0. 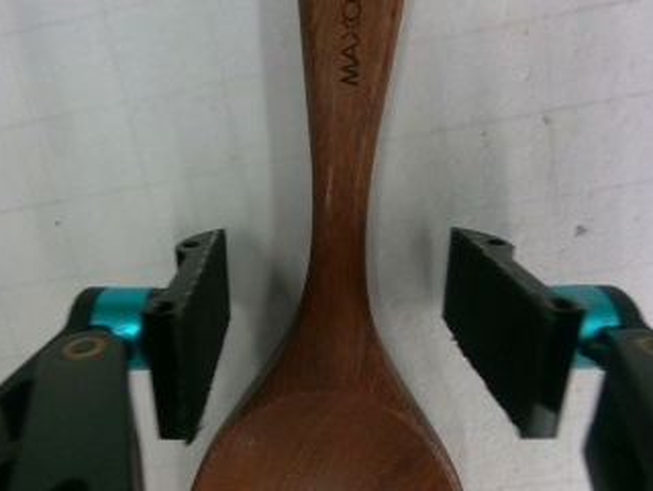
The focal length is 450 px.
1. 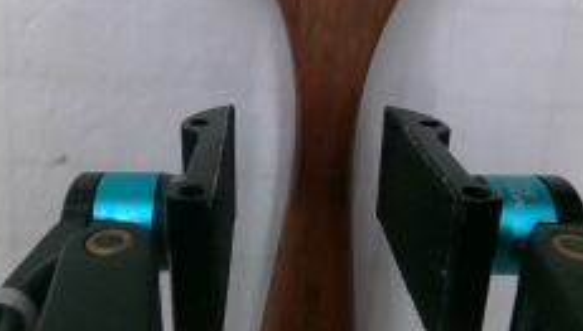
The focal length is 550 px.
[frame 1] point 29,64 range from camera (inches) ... 4.5
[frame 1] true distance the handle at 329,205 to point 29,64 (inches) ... 2.8
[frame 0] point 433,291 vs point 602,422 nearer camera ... point 602,422
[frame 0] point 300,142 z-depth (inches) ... 4.1
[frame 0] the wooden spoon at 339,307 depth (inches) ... 3.9
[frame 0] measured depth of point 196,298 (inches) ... 2.8
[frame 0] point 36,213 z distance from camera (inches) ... 4.2
